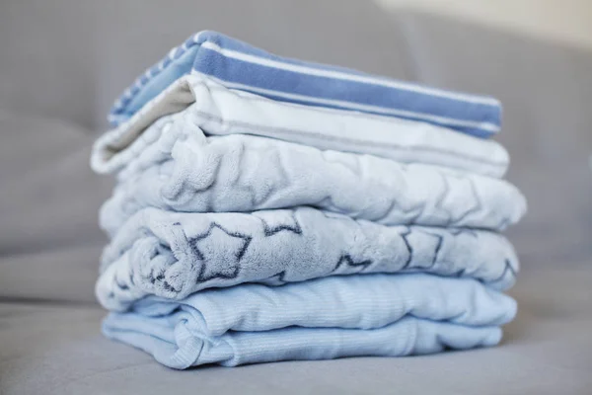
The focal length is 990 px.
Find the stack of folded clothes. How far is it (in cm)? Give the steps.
Position in the image: (301, 212)
Edges: (114, 195), (514, 221)
Size in the image = √((514 - 114)² + (221 - 195)²) = 401 px
Physical size ≈ 26.4 cm
Depth = focal length · physical size / size in the image = 990 · 26.4 / 401 = 65.2 cm
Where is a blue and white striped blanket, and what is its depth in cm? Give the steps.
Position in the image: (307, 87)
Edges: (153, 66), (499, 111)
Size in the image = √((499 - 153)² + (111 - 66)²) = 349 px
Physical size ≈ 24.1 cm
Depth = focal length · physical size / size in the image = 990 · 24.1 / 349 = 68.4 cm
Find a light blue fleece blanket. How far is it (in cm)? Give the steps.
Position in the image: (302, 182)
Edges: (121, 173), (524, 199)
Size in the image = √((524 - 121)² + (199 - 173)²) = 404 px
Physical size ≈ 26.4 cm
Depth = focal length · physical size / size in the image = 990 · 26.4 / 404 = 64.7 cm
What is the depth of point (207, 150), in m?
0.592
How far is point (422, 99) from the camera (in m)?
0.730
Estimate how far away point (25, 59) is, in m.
0.887
